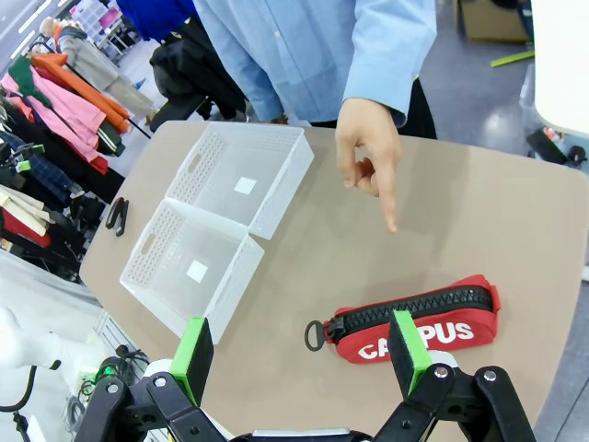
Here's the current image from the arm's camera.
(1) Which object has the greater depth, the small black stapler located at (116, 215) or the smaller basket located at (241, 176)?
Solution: The small black stapler.
